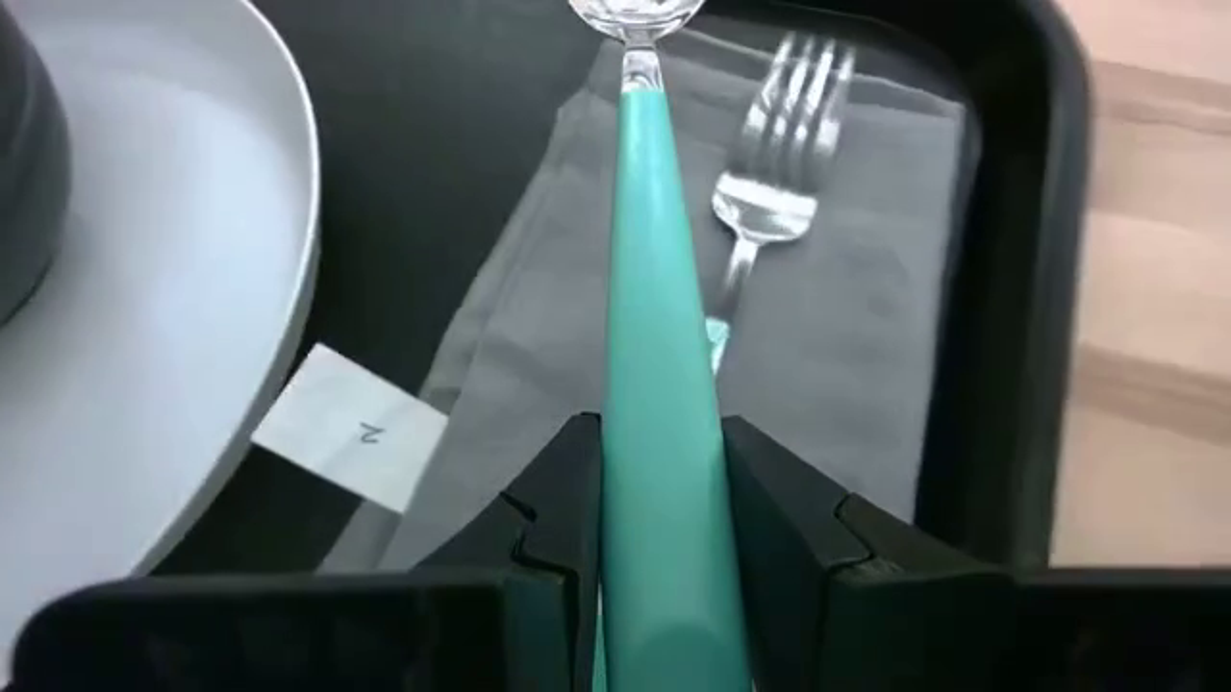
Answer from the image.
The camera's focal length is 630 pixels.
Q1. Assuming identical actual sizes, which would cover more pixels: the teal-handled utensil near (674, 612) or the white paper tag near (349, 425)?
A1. the teal-handled utensil

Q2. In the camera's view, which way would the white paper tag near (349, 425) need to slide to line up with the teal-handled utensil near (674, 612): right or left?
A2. right

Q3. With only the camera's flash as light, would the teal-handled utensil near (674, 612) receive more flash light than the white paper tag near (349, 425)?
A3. yes

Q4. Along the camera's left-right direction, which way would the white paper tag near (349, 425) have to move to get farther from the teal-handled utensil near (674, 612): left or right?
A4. left

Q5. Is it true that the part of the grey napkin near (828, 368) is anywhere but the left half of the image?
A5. yes

